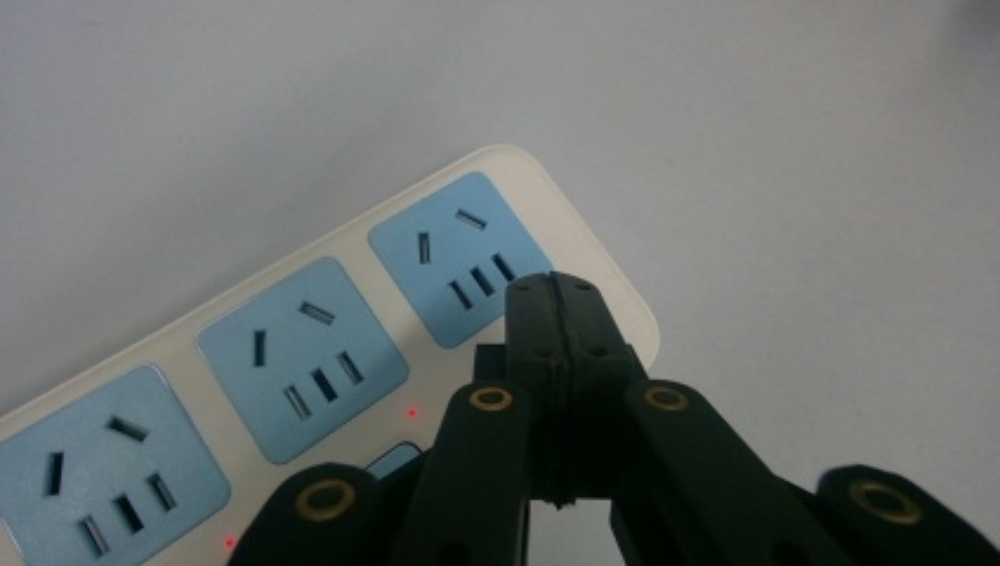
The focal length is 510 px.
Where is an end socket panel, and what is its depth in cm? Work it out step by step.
Pixel: (458, 253)
Endpoints: (403, 295), (515, 217)
Apparent size = sqrt((515 - 403)^2 + (295 - 217)^2) = 136 px
Physical size ≈ 3.4 cm
Distance from the camera = focal length * physical size / apparent size = 510 * 3.4 / 136 = 12.8 cm
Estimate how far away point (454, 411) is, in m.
0.07
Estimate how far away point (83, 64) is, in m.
0.15
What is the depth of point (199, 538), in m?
0.10
